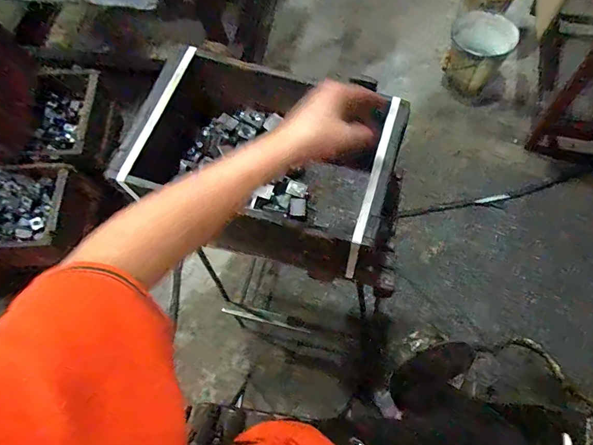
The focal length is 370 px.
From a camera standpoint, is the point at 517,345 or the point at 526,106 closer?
the point at 517,345

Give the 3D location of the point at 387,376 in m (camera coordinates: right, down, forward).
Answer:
(0.259, 0.440, 1.001)

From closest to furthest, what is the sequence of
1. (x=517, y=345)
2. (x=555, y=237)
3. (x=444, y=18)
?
(x=517, y=345)
(x=555, y=237)
(x=444, y=18)

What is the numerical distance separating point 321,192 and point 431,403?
0.714m

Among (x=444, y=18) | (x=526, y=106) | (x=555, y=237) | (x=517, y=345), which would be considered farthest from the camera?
(x=444, y=18)

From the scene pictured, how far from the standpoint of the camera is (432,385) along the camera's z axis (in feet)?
3.206

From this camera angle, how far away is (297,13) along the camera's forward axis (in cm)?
159.3

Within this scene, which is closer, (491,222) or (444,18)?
(491,222)

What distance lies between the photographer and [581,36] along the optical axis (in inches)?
49.35

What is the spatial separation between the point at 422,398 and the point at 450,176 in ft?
2.733

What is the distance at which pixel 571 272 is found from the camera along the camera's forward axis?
123.4cm

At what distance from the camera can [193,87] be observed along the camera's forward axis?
59.1 cm

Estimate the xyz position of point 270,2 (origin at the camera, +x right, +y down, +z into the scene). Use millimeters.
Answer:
(-86, -821, 1528)

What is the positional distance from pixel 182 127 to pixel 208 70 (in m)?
0.092

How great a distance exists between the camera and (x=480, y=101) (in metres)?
1.527

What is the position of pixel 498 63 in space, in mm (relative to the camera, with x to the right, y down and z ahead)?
(796, -618, 1444)

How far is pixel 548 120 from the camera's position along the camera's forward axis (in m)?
1.368

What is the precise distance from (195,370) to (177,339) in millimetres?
121

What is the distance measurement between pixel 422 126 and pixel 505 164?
0.360m

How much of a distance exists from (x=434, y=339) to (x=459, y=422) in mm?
217

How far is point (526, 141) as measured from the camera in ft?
4.650

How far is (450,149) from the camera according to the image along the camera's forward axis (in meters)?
1.412

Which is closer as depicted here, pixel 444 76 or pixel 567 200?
pixel 567 200
